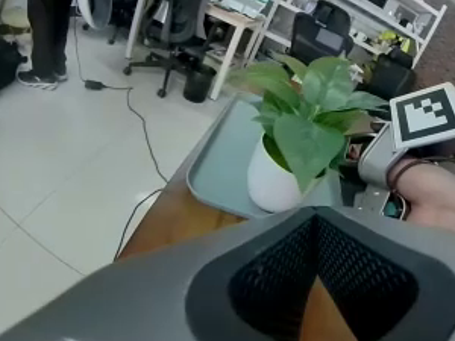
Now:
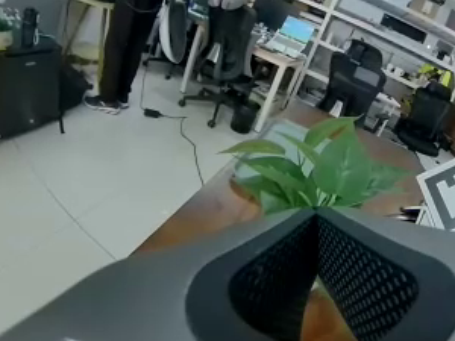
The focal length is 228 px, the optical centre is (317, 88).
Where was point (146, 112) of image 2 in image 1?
[87, 85]
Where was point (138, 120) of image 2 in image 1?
[79, 94]
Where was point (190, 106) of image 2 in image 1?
[136, 74]
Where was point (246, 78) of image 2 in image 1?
[199, 40]
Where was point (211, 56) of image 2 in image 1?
[158, 16]
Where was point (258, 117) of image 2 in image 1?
[214, 84]
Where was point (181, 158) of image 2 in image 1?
[129, 135]
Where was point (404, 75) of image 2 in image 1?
[366, 40]
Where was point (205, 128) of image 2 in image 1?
[155, 98]
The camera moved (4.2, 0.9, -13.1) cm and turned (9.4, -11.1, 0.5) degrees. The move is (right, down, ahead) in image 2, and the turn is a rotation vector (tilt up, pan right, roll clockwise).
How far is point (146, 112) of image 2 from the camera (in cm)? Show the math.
Same point in image 1: (87, 85)
Lens distortion: too large to triangulate
Estimated depth ≈ 151.6 cm
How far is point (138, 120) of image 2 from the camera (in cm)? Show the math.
Same point in image 1: (79, 94)
Lens distortion: too large to triangulate
Estimated depth ≈ 143.8 cm
